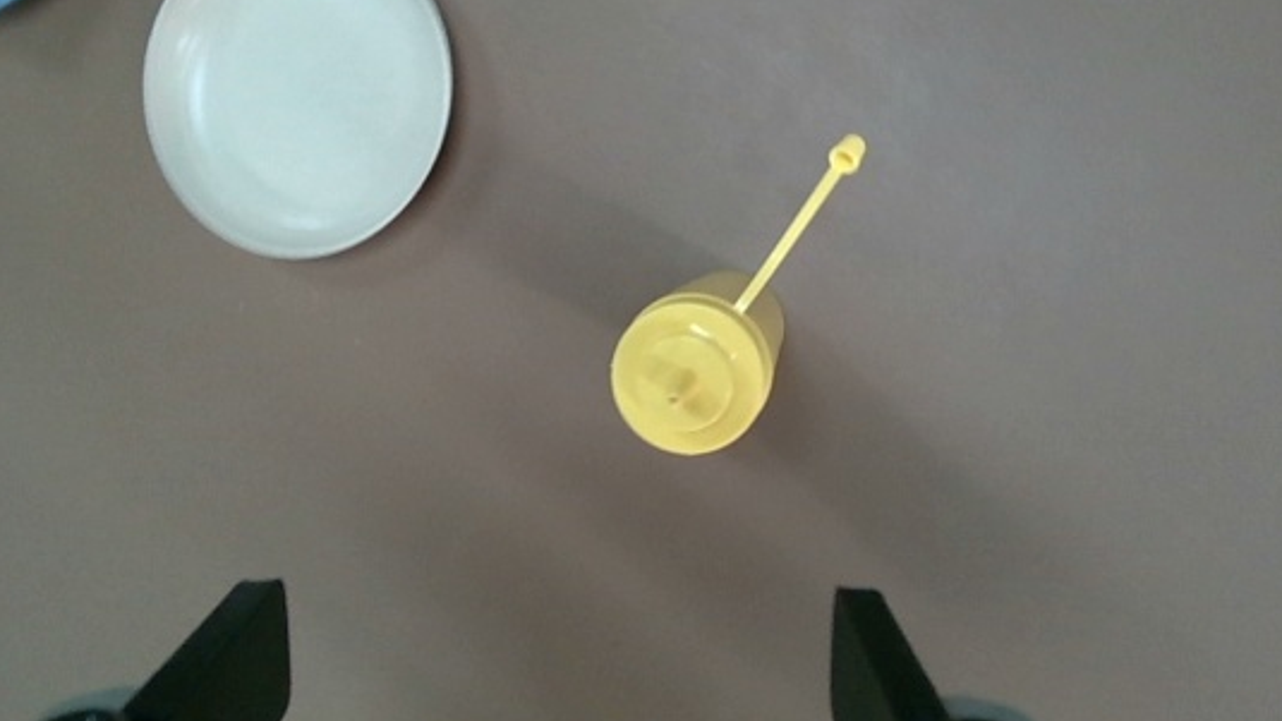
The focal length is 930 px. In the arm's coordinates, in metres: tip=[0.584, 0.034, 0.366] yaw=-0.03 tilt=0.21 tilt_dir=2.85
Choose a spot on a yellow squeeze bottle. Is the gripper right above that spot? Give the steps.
Yellow squeeze bottle: at (696, 362)
Spot straight below the gripper: (700, 395)
Gap right in the image ≈ -0.001 m
Gap up in the image ≈ 0.013 m
Image right, in the arm's axes = (cos(yaw), sin(yaw)) = (cos(-0.03), sin(-0.03)) = (1.000, -0.030)
Image up, in the arm's axes = (-sin(yaw), cos(yaw)) = (0.030, 1.000)
Move = gap right * image right + gap up * image up = -0.001 * (1.000, -0.030) + 0.013 * (0.030, 1.000) = (-0.001, 0.013) m
Goal = tip + move = (0.584, 0.034) + (-0.001, 0.013) = (0.583, 0.047) m
Distance to move = sqrt((-0.001)^2 + 0.013^2) = 0.013 m
Lined up (within 0.02 m)? 0.013 < 0.02, so yes
